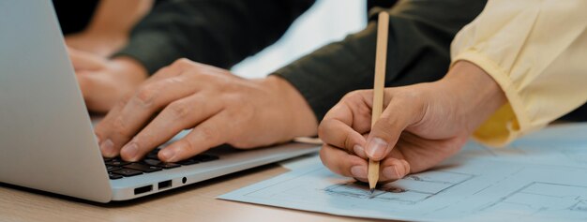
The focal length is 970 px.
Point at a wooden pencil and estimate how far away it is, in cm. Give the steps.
Pixel: (378, 90)
Edge pixels: (372, 191), (383, 11)
Span in the image = √((383 - 372)² + (191 - 11)²) = 180 px
Physical span ≈ 15.0 cm
Distance from the camera = focal length × physical span / span in the image = 970 × 15.0 / 180 = 80.8 cm
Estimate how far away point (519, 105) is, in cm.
90.4
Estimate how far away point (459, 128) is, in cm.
88.1
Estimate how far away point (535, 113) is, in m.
0.913
